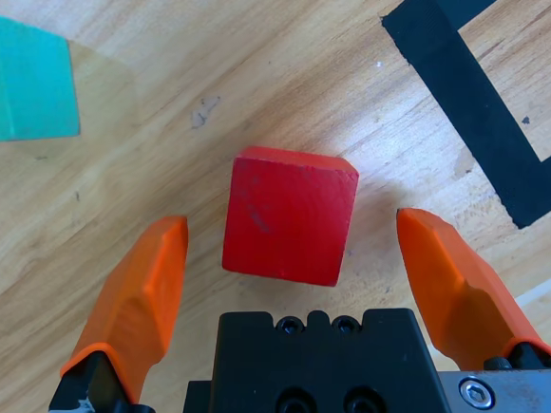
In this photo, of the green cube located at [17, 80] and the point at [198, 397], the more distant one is the green cube located at [17, 80].
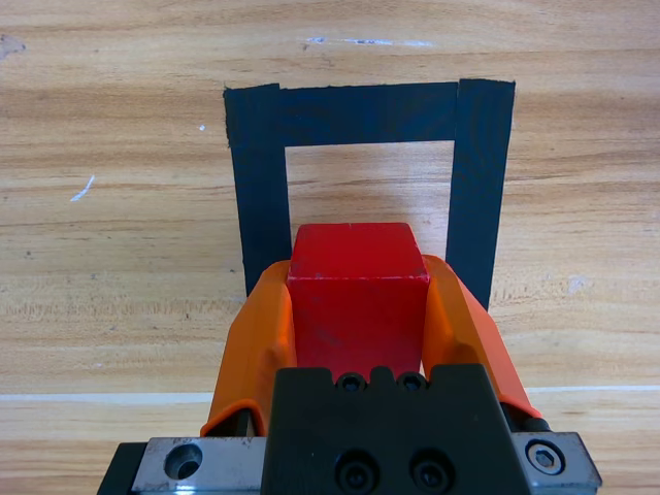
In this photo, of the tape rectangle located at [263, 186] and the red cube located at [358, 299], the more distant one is the tape rectangle.
